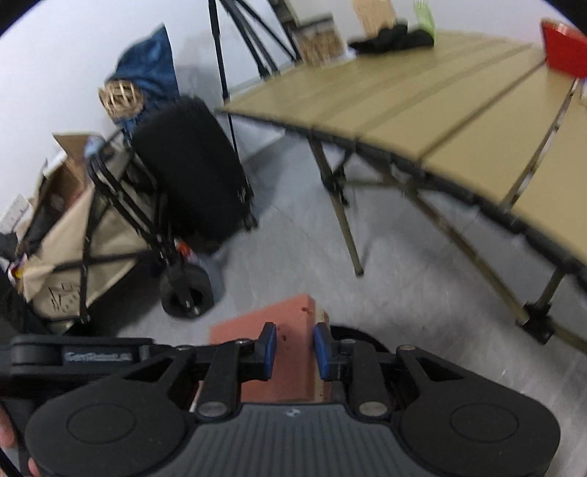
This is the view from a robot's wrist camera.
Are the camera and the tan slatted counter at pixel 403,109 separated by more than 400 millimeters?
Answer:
No
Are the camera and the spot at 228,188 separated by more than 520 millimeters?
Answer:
Yes
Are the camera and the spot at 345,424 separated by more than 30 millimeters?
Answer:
Yes
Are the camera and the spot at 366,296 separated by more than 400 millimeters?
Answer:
Yes
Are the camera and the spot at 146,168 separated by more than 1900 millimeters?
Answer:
No
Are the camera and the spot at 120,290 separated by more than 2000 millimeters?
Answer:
No
